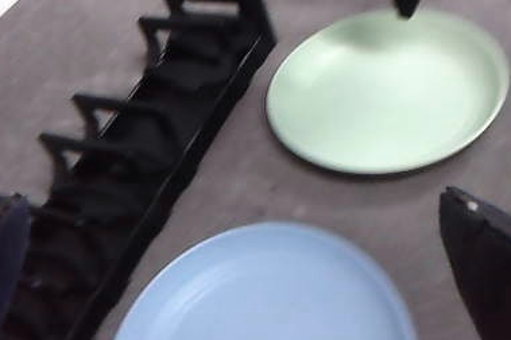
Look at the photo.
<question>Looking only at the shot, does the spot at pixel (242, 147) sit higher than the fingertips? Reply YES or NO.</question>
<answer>YES</answer>
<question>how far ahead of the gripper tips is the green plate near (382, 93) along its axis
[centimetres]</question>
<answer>39.7</answer>
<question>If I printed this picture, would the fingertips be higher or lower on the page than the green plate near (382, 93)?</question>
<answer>lower</answer>
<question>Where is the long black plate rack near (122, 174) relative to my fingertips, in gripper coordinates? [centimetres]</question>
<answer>left: 9.9, down: 18.7, forward: 36.0</answer>
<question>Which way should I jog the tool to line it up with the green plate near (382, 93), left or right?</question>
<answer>right</answer>
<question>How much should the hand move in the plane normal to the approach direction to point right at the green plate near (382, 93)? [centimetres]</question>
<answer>right: 13.1, down: 12.6</answer>
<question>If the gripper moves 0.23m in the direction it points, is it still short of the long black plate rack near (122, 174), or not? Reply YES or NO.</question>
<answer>YES</answer>
